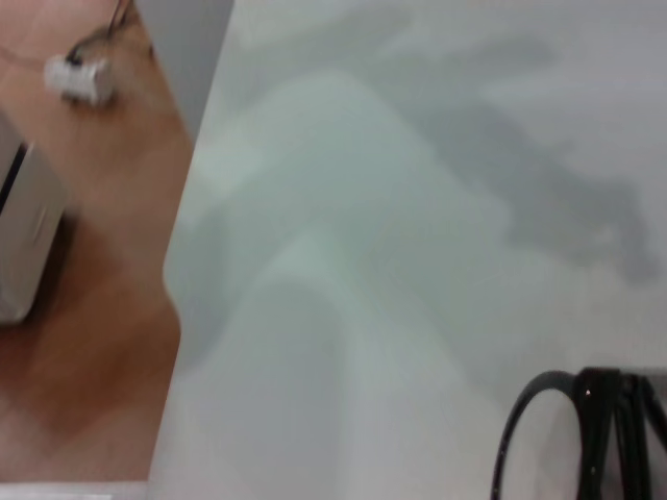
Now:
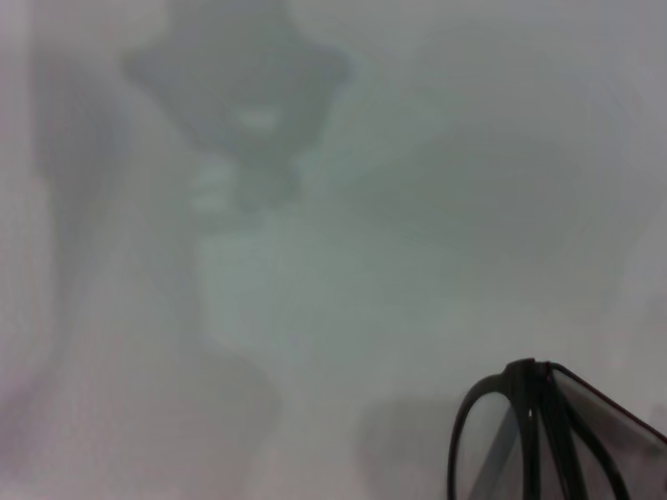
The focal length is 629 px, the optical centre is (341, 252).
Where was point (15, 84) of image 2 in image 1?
[277, 296]
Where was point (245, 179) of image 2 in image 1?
[424, 318]
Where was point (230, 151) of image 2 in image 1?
[410, 302]
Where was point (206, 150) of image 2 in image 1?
[395, 306]
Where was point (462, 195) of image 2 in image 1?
[579, 293]
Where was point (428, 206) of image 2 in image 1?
[556, 306]
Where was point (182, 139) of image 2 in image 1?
[379, 302]
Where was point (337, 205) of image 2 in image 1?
[490, 321]
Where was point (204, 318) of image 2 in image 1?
[422, 413]
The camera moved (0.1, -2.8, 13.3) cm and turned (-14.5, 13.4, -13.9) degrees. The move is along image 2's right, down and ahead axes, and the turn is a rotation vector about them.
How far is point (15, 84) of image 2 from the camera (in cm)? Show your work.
Match in image 1: (277, 296)
Lens distortion: small
With the camera's turn undone = (277, 296) rotated by (14.5, -13.4, 13.9) degrees = (131, 97)
Shift in x = 131 - 15 = 116 px
Pixels from centre = 131 - 341 = -210 px
Depth = (focal length * move right - pixels from centre * move ahead) / shift = (629 * 0.1 - (-210) * 13.3) / 116 = (62.9 - (-2793)) / 116 = 2855.9 / 116 = 24.6 cm
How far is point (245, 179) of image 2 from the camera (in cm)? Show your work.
Match in image 1: (424, 318)
Lens distortion: small
With the camera's turn undone = (424, 318) rotated by (14.5, -13.4, 13.9) degrees = (278, 159)
Shift in x = 278 - 245 = 33 px
Pixels from centre = 278 - 341 = -63 px
Depth = (focal length * move right - pixels from centre * move ahead) / shift = (629 * 0.1 - (-63) * 13.3) / 33 = (62.9 - (-837.9)) / 33 = 900.8 / 33 = 27.3 cm
